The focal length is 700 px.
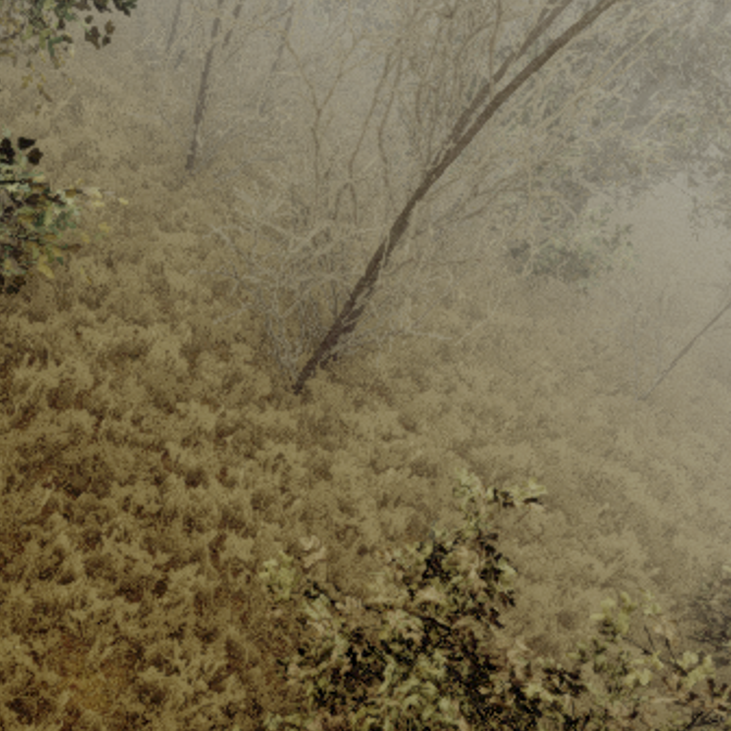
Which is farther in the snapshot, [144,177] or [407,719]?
[144,177]

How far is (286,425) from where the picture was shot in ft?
27.3

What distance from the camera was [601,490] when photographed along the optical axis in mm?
11096

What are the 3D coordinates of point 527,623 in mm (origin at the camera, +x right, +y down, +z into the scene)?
(1834, 3007, 8333)

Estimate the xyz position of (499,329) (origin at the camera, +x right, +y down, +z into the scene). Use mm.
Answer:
(2488, -675, 13829)

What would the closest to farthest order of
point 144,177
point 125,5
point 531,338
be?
1. point 125,5
2. point 144,177
3. point 531,338

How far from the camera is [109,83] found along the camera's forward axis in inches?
562

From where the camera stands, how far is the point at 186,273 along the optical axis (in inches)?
418

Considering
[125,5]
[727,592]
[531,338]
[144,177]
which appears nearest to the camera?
[125,5]

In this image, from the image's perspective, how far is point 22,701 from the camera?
4.94 metres

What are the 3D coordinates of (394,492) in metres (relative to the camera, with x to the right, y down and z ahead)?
(0.32, 1.59, 8.74)

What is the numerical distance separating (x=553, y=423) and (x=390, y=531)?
4892 mm

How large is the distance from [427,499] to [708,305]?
1575 centimetres

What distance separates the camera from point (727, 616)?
9018mm

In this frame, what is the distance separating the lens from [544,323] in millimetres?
14527

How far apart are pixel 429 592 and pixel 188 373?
6.22 meters

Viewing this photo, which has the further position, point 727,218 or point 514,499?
point 727,218

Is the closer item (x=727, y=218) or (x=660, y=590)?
(x=660, y=590)

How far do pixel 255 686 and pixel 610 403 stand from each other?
9623 mm

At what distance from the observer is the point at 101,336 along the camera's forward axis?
27.1 ft

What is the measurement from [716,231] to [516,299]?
60.4 ft

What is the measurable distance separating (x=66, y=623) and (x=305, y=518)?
298 centimetres

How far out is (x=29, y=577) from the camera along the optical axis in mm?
5760
